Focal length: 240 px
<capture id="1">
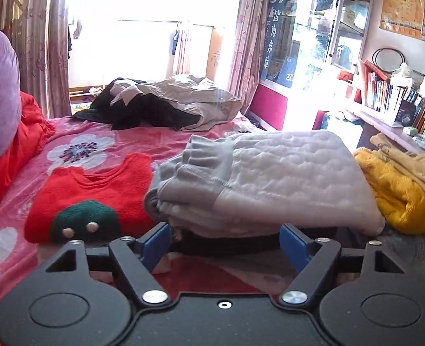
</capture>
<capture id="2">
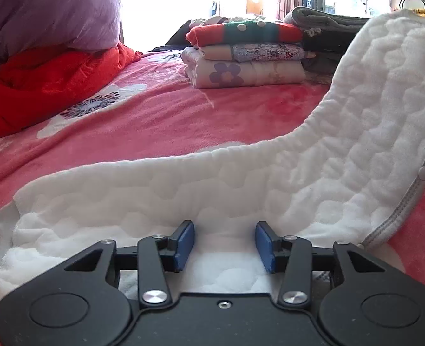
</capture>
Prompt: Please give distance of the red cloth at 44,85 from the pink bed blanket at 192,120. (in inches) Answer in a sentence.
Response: The distance is about 12.6 inches.

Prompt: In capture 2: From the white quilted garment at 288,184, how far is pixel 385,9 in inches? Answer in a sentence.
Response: That's roughly 79.6 inches.

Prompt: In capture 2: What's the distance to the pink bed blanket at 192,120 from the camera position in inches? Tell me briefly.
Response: Looks like 11.3 inches.

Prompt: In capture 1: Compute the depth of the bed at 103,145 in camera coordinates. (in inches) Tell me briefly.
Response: Around 25.5 inches.

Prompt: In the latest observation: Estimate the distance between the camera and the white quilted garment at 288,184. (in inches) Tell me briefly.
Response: About 6.2 inches.

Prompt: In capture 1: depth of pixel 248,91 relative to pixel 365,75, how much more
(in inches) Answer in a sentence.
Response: That's about 33.2 inches.

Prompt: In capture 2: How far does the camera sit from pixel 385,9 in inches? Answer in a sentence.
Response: The camera is 43.5 inches from pixel 385,9.

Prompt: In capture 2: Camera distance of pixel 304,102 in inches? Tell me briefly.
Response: Roughly 12.7 inches.

